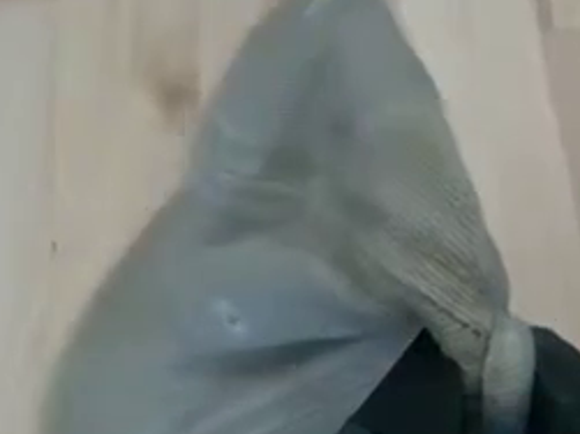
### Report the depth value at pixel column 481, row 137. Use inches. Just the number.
19.2

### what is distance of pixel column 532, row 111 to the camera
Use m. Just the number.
0.493

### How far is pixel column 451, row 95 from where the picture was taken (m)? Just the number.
0.504

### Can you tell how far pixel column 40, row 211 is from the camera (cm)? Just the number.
49.9

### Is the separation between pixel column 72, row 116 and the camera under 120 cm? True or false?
true

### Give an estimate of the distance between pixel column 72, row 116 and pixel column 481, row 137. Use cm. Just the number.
27.1

